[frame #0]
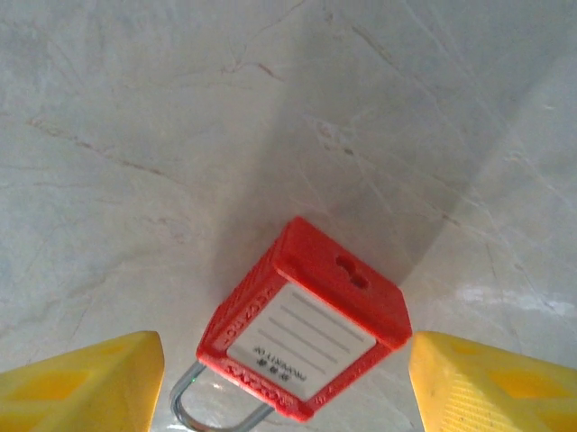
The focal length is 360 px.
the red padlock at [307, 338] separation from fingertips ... 0.9 cm
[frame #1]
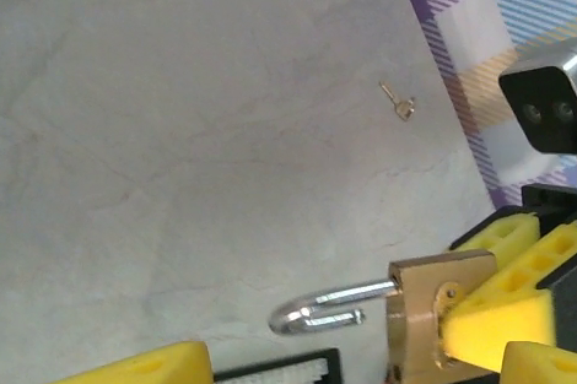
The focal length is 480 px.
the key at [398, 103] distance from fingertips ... 44.9 cm
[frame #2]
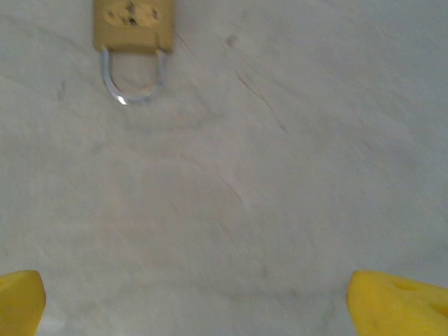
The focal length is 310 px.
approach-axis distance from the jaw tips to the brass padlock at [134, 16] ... 13.1 cm
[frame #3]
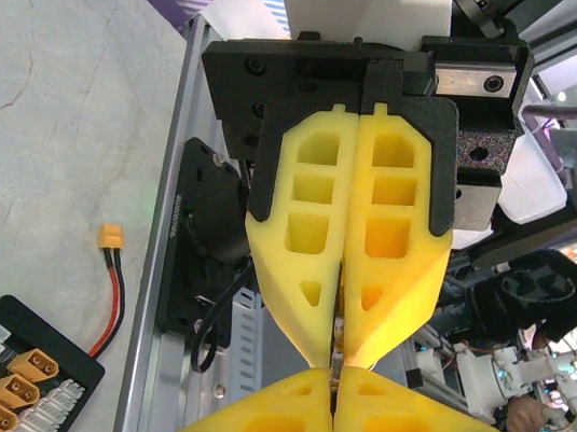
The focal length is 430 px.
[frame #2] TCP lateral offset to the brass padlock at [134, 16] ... Left: 3.5 cm
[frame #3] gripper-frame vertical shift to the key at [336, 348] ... Up: 0.8 cm
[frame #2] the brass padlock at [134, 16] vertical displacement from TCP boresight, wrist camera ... Up: 7.6 cm
